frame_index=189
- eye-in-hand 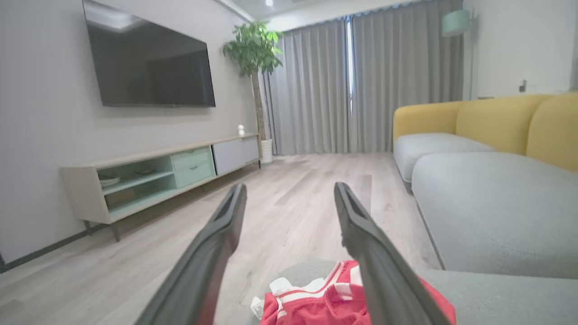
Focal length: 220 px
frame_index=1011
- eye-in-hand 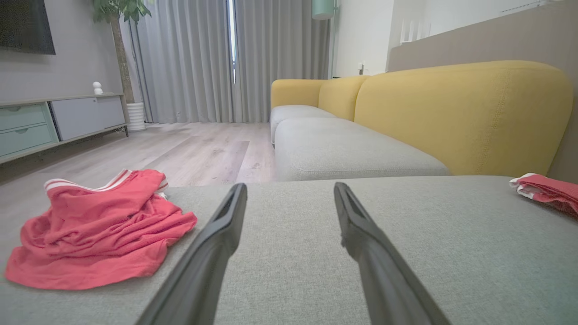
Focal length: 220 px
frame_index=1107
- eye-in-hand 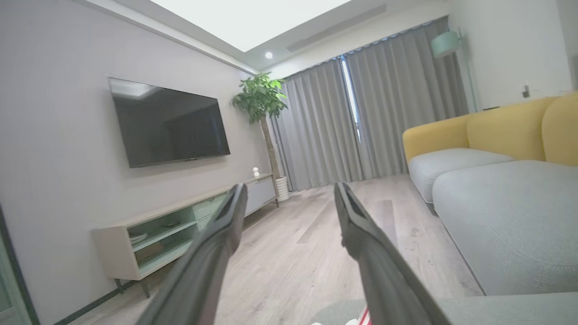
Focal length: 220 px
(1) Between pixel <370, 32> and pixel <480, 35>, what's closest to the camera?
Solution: pixel <480, 35>
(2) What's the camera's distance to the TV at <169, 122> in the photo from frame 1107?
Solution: about 2.08 m
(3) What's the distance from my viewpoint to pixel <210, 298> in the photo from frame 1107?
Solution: about 0.06 m
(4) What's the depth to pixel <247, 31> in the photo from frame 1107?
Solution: about 2.75 m
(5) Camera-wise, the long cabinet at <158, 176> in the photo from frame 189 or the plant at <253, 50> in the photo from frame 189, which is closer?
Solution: the long cabinet
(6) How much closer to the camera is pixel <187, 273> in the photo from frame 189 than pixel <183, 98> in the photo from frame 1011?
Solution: 3.48 m
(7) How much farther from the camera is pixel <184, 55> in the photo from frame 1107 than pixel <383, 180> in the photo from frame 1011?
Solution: 2.00 m
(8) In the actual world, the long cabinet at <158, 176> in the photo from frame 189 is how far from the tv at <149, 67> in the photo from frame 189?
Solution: about 0.96 m
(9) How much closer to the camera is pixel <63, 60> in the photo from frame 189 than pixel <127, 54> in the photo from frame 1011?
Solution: 1.82 m
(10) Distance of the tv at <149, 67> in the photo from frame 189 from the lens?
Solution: about 1.84 m
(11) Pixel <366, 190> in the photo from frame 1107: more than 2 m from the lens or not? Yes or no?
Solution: yes
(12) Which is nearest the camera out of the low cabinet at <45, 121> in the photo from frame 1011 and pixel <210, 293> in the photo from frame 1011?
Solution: pixel <210, 293> in the photo from frame 1011
